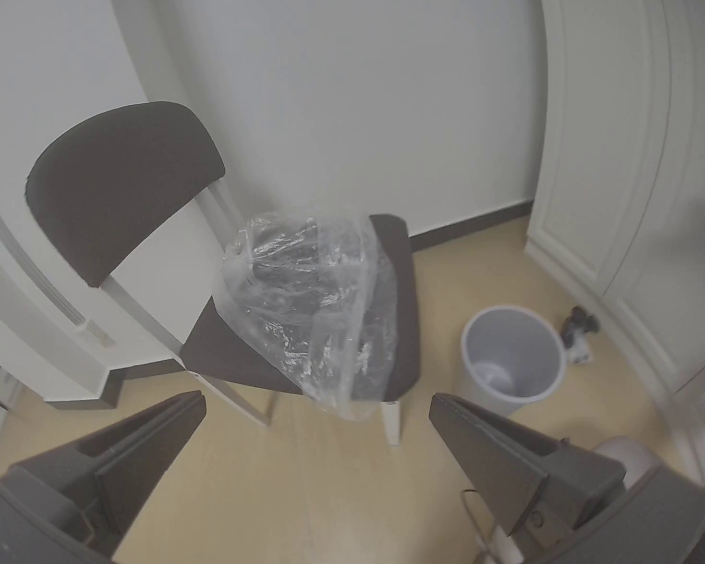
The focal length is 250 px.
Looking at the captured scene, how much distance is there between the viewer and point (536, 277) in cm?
88.7

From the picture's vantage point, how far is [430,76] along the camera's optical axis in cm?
64.1

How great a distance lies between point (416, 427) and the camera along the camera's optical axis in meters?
0.606

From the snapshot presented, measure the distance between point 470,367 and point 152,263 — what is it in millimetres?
753

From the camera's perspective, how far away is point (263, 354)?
0.305 metres

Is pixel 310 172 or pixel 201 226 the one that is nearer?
pixel 201 226

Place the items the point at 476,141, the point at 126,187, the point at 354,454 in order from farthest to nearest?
the point at 476,141 > the point at 354,454 > the point at 126,187

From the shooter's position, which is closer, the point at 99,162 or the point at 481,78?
the point at 99,162

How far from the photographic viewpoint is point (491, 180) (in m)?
0.956

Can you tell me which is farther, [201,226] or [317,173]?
[317,173]

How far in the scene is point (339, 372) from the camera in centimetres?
26.6

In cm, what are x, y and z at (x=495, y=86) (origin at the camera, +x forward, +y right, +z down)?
(69.6, 53.9, -68.5)

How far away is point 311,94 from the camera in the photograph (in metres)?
0.600

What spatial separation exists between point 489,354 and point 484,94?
0.858 meters

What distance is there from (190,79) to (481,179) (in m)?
1.081

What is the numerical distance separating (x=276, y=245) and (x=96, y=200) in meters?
0.285

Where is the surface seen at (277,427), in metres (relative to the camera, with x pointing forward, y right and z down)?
(0.644, -0.207, 0.428)

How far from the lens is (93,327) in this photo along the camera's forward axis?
21.84 inches

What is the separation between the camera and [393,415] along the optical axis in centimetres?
37.5

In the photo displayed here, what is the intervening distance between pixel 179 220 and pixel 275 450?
25.55 inches

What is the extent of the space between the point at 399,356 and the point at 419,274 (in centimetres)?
75.6

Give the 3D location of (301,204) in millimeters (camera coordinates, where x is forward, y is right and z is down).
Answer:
(812, -169, -262)

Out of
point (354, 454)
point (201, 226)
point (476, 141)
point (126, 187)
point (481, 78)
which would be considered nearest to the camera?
point (126, 187)
